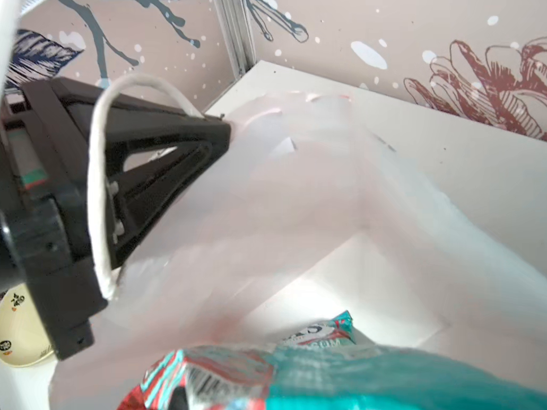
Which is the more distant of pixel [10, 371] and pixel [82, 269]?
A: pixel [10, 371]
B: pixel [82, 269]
A
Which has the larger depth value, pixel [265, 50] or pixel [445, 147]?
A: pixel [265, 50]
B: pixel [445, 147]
A
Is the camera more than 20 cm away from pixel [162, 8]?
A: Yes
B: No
A
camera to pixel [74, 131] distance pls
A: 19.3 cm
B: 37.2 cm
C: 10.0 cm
C
